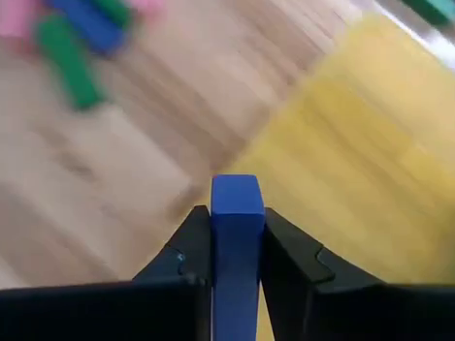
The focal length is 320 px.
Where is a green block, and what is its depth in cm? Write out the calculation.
Pixel: (57, 41)
Edges: (54, 70), (83, 52)
Size in the image = √((83 − 54)² + (70 − 52)²) = 34 px
Physical size ≈ 2.4 cm
Depth = focal length × physical size ÷ size in the image = 320 × 2.4 ÷ 34 = 22.6 cm
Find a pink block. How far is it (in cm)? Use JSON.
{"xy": [8, 6], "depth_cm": 22.4}
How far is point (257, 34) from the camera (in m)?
0.272
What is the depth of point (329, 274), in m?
0.063
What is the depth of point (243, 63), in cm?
26.5
